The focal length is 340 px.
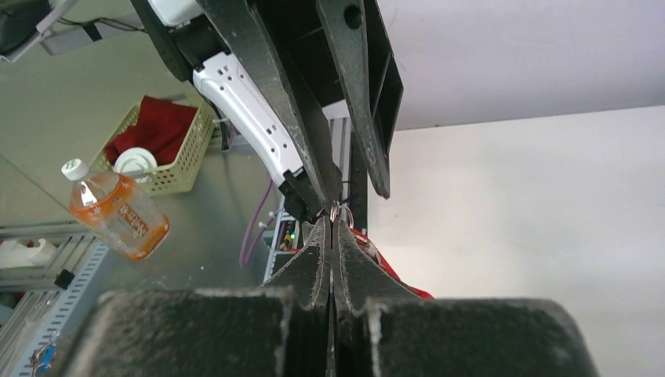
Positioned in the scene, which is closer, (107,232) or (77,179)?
(77,179)

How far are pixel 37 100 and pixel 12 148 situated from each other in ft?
0.916

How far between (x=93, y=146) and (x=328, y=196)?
47.68 inches

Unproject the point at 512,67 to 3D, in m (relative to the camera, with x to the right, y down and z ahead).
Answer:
(0.358, -0.243, 0.678)

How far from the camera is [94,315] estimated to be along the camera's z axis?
0.105ft

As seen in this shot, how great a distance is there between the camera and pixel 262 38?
150 mm

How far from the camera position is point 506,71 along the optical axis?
684 millimetres

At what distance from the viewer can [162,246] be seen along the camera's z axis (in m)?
0.625

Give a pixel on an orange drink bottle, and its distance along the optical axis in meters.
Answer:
(118, 216), 0.535 meters

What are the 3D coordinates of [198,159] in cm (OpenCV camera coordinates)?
(-30.7, -6.4, 75.8)

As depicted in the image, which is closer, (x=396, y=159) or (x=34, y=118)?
(x=396, y=159)

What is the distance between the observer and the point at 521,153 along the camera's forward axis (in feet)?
2.071

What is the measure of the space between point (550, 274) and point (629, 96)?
504mm

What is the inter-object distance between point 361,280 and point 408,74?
69.0 centimetres

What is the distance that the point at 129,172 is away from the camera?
2.170 feet

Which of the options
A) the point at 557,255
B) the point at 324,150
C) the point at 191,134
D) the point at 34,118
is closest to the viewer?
the point at 324,150

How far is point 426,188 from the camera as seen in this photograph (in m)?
0.616

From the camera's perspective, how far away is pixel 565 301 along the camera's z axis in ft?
1.455
